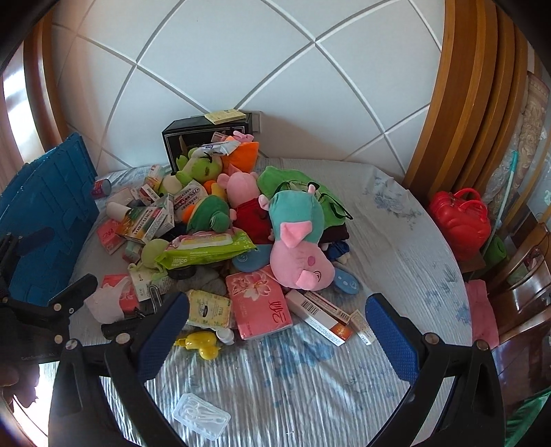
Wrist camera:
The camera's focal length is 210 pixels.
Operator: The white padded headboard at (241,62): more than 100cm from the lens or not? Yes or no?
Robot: no
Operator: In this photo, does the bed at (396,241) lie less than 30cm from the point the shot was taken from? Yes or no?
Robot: no
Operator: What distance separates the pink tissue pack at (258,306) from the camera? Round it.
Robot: 33cm
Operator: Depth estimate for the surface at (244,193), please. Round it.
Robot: 44cm
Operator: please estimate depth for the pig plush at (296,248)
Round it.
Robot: 34cm
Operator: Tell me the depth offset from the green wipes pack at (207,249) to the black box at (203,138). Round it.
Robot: 25cm
